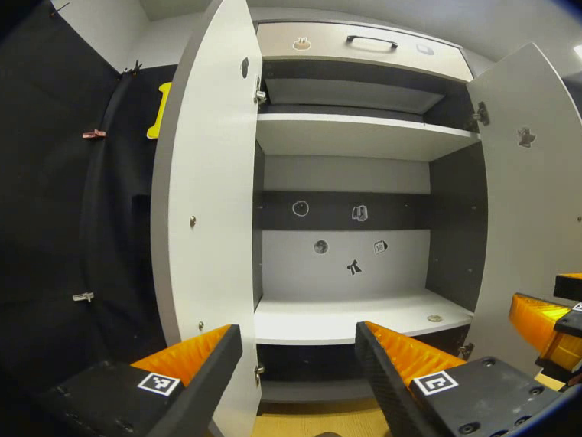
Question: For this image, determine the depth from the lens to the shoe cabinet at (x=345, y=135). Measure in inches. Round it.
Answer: 20 inches.

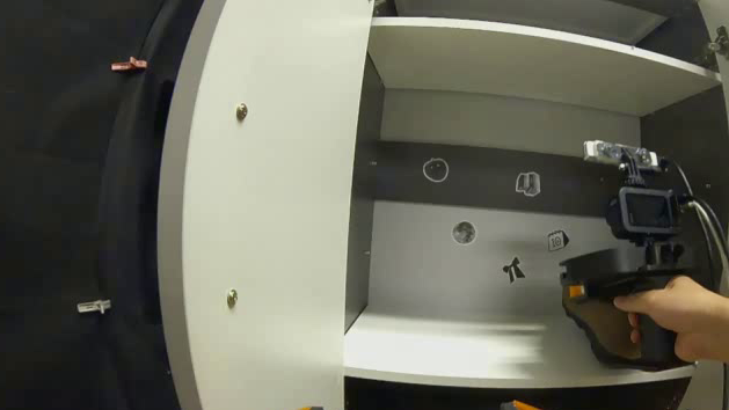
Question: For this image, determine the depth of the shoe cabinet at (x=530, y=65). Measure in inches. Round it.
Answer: 18 inches.

